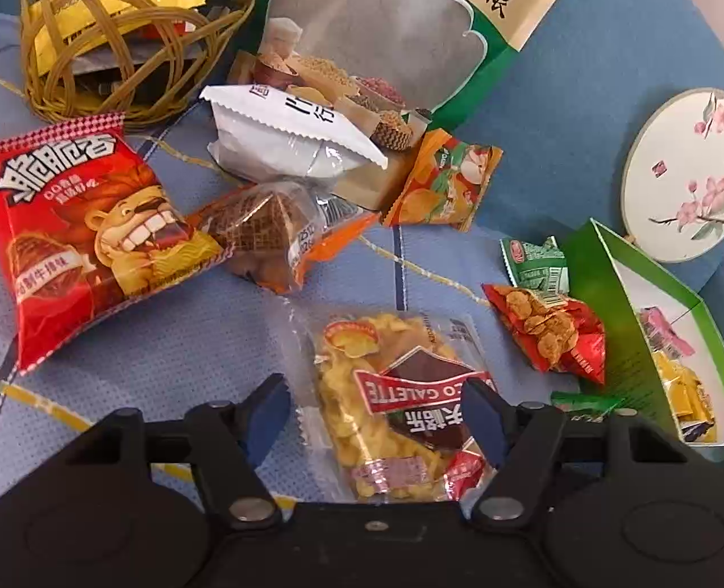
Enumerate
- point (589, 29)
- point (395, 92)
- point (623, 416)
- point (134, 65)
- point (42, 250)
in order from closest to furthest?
point (623, 416), point (42, 250), point (134, 65), point (395, 92), point (589, 29)

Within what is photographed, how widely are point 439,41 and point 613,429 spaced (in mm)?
224

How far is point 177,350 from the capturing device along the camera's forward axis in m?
0.148

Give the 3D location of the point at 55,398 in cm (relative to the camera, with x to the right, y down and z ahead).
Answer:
(-9.9, 3.4, 10.8)

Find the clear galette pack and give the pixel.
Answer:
(399,401)

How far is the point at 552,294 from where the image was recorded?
277 millimetres

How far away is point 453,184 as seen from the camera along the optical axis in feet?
0.928

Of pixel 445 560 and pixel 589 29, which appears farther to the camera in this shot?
pixel 589 29

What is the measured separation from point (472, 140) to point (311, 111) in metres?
0.184

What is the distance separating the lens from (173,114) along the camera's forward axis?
22.5 cm

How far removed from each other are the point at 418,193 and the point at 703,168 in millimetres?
315

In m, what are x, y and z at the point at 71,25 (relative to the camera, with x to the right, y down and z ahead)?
(-0.138, -0.124, 0.132)

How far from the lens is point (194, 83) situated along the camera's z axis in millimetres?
211

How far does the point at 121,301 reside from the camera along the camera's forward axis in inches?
4.93

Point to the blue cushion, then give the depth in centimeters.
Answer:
(149, 367), 13.7 centimeters

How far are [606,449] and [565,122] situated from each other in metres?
0.312

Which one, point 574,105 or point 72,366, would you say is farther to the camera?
point 574,105

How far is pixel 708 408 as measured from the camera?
291mm

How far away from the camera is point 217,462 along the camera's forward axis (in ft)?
0.241
